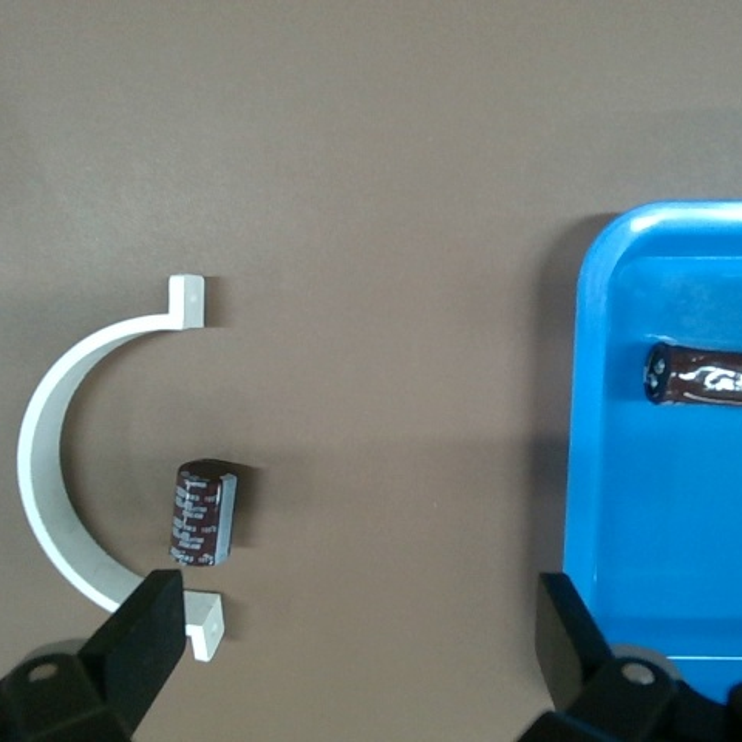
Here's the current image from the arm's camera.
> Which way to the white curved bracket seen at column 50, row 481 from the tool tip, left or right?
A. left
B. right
A. left
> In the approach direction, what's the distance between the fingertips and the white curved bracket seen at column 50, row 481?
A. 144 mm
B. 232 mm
A. 144 mm
